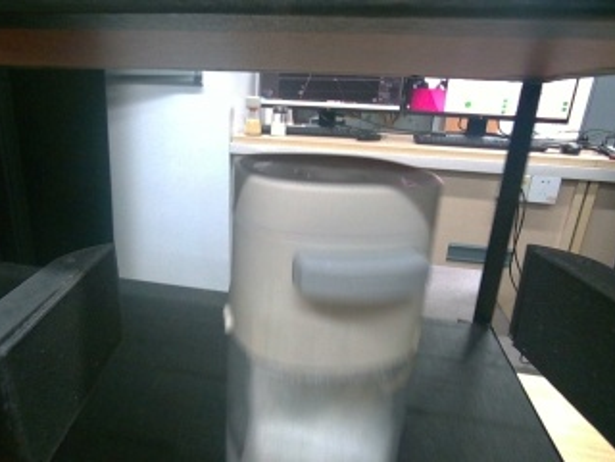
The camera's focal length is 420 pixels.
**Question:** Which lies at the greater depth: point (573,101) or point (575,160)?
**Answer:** point (573,101)

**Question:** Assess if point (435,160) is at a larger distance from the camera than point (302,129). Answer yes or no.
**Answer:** no

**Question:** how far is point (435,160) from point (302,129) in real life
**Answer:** around 52 centimetres

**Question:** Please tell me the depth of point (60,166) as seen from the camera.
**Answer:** around 143 centimetres

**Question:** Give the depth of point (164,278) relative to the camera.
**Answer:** around 171 centimetres

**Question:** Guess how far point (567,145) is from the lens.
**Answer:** around 149 centimetres

